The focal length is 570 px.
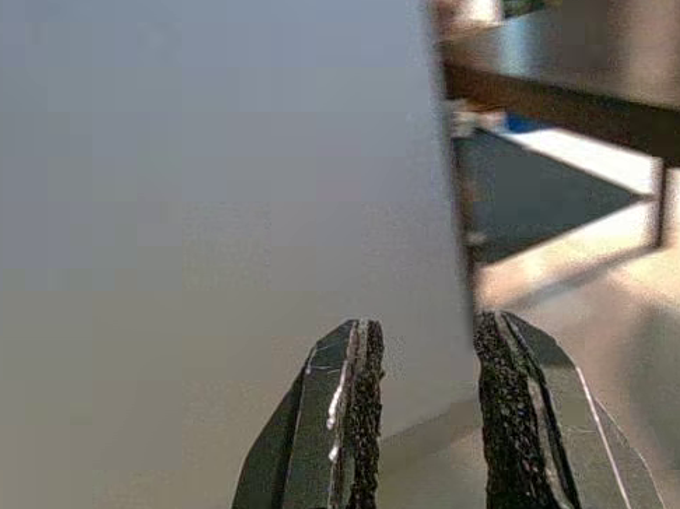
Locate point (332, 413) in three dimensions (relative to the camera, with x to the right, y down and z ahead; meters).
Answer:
(-0.001, 0.022, 0.079)

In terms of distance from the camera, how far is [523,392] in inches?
3.18

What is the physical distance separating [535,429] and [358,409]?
2.5 cm

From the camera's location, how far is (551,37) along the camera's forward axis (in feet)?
2.977

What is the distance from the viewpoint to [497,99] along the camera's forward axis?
0.807 meters

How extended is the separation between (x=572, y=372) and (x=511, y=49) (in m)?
0.899

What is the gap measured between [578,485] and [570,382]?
17 mm

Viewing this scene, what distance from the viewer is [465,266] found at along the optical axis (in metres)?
0.912

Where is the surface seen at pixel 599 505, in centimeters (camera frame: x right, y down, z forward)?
(3.0, 2.9, 6.4)

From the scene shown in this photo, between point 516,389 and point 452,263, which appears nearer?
point 516,389

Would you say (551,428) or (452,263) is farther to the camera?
(452,263)

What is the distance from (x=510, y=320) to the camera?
96mm

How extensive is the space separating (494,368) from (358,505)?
0.104ft

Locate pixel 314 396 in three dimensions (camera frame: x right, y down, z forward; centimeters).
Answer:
(-0.4, 2.1, 8.3)

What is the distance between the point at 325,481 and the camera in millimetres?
69

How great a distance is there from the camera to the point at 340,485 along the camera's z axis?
70 millimetres

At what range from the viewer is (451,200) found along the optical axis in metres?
0.866

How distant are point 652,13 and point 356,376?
3.557 ft

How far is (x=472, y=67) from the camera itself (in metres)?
0.839
